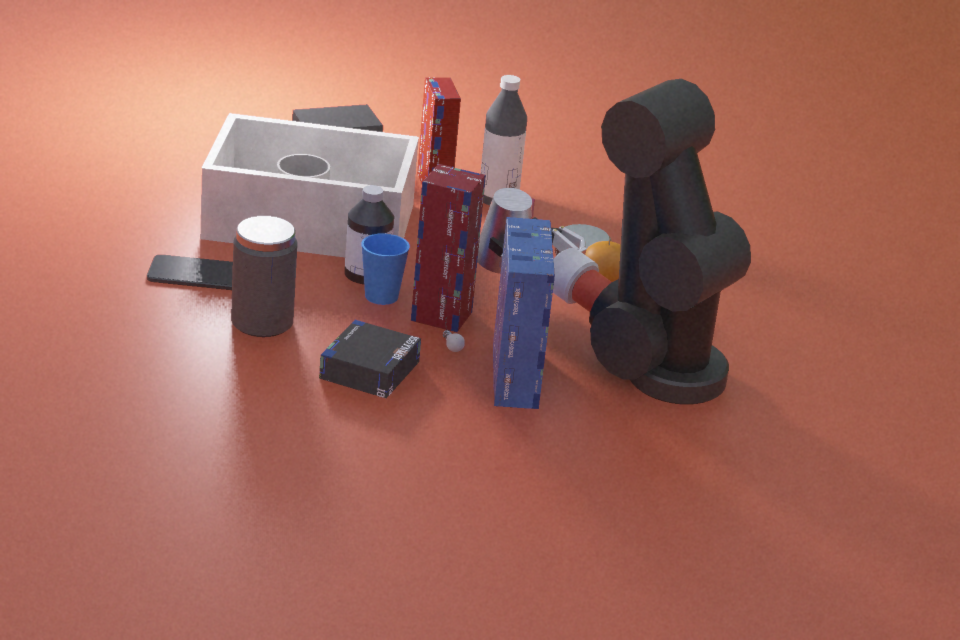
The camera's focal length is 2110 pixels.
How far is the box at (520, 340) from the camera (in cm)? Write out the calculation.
Physical span ~ 25.9 cm
Edges: (513, 407), (533, 219)
Apparent span = sqrt((533 - 513)**2 + (407 - 219)**2) = 189 px
Depth = focal length * physical span / apparent span = 2110 * 25.9 / 189 = 289.1 cm
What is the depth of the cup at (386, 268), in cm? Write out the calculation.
Physical span ~ 10.3 cm
Edges: (386, 234), (386, 304)
Apparent span = 304 - 234 = 70 px
Depth = focal length * physical span / apparent span = 2110 * 10.3 / 70 = 310.5 cm
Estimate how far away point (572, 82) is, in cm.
384.2
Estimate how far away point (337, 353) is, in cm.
286.8
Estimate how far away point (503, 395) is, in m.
2.852
